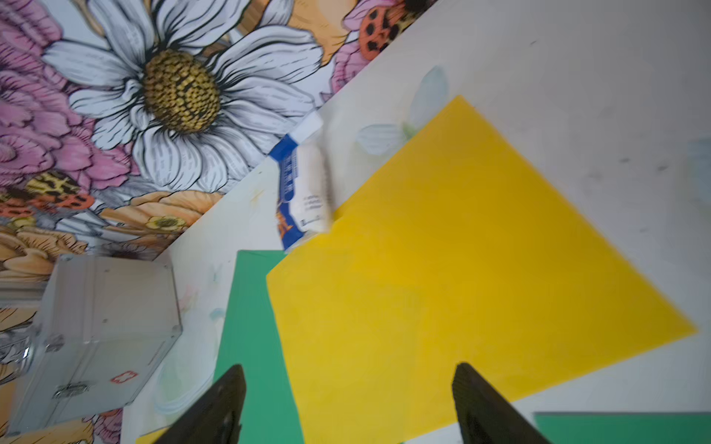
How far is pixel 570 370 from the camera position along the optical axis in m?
0.158

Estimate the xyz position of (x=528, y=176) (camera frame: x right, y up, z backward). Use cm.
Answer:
(13.6, 3.9, -18.8)

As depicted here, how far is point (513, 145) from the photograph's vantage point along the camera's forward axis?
19.8 cm

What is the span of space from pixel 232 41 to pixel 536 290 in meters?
0.349

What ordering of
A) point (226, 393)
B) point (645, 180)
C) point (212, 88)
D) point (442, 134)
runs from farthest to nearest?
1. point (212, 88)
2. point (442, 134)
3. point (645, 180)
4. point (226, 393)

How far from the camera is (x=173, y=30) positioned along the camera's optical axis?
24.0cm

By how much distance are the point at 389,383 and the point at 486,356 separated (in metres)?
0.087

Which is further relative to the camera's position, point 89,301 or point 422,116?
point 89,301

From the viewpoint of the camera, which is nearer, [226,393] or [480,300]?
[226,393]

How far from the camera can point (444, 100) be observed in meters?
0.239

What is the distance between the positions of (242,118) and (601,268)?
39.1 cm

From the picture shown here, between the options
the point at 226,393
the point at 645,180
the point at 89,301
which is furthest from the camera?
the point at 89,301

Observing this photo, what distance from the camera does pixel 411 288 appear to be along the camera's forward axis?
0.742 feet

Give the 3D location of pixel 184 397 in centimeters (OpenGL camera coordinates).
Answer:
(-27.6, -26.1, -41.8)

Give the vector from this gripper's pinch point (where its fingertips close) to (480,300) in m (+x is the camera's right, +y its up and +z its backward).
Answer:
(0.101, 0.001, -0.097)

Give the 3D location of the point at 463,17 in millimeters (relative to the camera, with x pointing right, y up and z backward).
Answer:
(112, 195, -242)

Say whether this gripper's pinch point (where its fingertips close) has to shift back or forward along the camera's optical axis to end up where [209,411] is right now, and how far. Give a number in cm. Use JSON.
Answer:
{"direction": "back", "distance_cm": 2.5}

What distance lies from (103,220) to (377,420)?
537mm

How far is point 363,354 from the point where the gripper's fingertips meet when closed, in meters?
0.160

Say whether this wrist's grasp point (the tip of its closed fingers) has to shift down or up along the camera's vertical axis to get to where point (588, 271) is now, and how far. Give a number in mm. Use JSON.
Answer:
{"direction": "up", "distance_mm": 27}

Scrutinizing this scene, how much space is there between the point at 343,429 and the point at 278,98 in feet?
1.193

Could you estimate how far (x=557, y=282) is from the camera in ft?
0.552

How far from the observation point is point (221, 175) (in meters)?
0.423

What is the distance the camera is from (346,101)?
0.316 m

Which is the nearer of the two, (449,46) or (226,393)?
(226,393)

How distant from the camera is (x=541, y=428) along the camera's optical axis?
0.160 metres

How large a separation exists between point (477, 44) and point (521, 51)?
4.0cm
